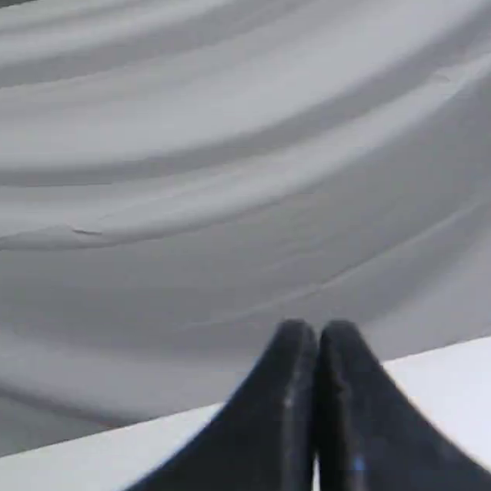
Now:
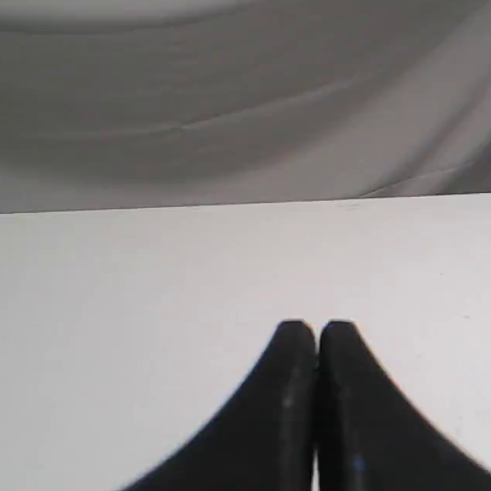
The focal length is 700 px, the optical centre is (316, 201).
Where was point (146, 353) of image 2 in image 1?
out of view
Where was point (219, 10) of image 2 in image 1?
[334, 171]
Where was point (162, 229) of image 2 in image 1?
hidden
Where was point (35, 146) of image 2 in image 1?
[194, 333]
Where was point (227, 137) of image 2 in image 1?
[366, 285]
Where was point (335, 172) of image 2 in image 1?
[482, 296]
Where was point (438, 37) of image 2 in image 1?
out of view
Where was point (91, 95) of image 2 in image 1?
[235, 275]
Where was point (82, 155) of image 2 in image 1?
[237, 332]
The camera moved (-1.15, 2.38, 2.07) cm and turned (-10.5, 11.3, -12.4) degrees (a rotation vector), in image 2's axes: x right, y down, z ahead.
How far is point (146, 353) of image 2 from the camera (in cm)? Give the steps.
Match in image 1: out of view, so can't triangulate
Depth by eye ~ 49.6 cm
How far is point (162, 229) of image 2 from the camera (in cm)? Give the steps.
Match in image 1: hidden, so can't triangulate
Depth by eye ~ 66.8 cm
